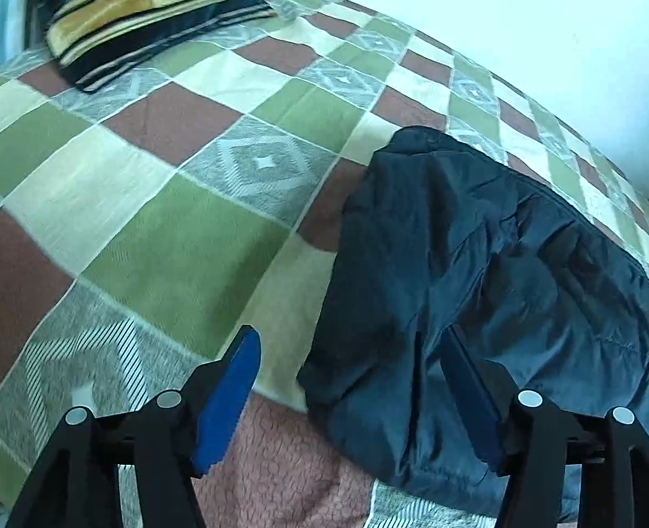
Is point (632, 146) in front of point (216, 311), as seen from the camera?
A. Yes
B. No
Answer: B
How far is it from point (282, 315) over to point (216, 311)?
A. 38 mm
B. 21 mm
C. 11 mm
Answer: A
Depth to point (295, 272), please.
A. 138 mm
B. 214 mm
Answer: B
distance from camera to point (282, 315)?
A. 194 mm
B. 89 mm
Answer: A
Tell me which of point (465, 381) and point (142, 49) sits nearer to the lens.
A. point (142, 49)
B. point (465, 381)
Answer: B
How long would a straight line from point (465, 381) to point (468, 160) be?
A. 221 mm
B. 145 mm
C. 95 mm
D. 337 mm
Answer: A
